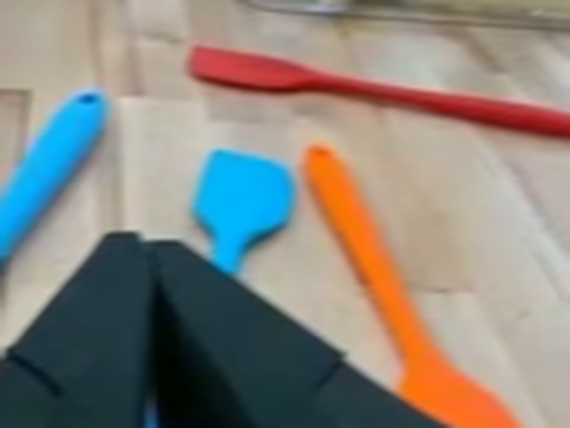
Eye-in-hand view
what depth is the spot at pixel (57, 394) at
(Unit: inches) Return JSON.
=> {"estimate_in": 2.7}
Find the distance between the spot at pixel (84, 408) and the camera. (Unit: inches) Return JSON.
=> {"estimate_in": 2.6}
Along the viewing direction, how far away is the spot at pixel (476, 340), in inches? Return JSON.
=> {"estimate_in": 14.4}
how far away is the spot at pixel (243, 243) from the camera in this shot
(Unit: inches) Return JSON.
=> {"estimate_in": 15.0}
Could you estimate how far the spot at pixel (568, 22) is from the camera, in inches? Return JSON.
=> {"estimate_in": 25.9}
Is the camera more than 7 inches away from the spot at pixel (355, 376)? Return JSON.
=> {"estimate": false}
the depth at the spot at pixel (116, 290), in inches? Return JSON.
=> {"estimate_in": 3.5}
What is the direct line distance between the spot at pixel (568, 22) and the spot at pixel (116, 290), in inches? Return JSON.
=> {"estimate_in": 24.1}
